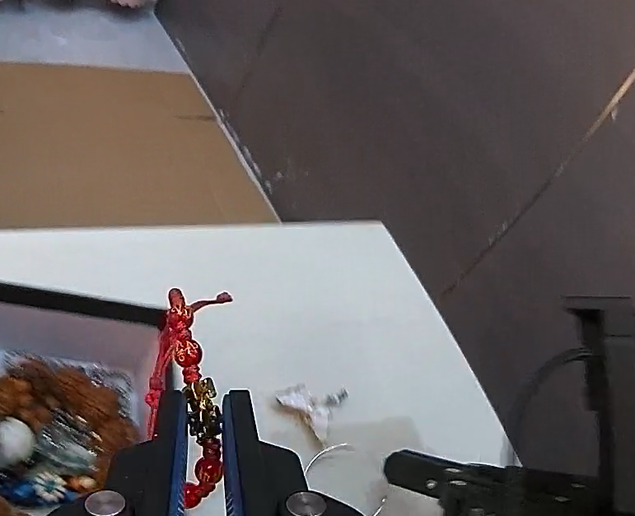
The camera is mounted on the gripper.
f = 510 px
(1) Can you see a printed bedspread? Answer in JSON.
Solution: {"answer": false}
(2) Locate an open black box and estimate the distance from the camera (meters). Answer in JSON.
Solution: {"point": [49, 298], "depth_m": 0.202}
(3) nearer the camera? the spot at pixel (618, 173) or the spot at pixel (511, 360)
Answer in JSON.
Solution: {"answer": "spot at pixel (618, 173)"}
